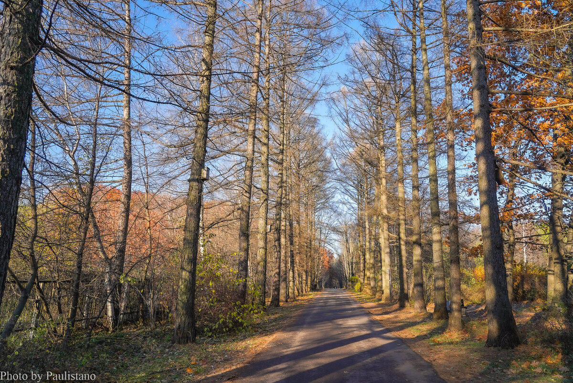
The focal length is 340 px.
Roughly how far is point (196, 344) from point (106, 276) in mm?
2922

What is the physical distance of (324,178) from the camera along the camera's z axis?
31.8m

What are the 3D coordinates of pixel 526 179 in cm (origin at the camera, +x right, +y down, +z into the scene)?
(550, -27, 789)

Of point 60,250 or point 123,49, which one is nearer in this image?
point 123,49

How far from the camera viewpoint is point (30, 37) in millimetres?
4082

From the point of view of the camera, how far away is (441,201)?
14.4 m

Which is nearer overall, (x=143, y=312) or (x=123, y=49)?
(x=123, y=49)

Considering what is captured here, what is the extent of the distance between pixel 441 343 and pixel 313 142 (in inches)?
763

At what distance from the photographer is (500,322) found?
7.59 metres

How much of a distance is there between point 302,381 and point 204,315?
5.08 meters

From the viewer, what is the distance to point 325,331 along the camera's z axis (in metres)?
10.3

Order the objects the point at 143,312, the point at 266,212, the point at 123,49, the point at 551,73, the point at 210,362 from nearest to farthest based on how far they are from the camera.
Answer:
the point at 123,49, the point at 210,362, the point at 551,73, the point at 143,312, the point at 266,212

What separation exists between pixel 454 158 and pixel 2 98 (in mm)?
11804

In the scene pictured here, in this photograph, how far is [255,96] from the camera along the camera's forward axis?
14.1 metres

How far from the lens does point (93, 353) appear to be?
7121 millimetres

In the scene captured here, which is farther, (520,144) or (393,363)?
(520,144)

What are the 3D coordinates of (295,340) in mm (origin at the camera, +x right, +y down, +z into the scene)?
(230, 3858, 8945)

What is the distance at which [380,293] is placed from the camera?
26797 millimetres

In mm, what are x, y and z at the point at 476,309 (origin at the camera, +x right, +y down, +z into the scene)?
(8653, 5377, 15695)

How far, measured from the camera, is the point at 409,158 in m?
16.9

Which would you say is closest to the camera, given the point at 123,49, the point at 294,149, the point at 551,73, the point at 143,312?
the point at 123,49

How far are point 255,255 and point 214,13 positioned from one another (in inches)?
893

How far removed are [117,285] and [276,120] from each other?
12650 mm
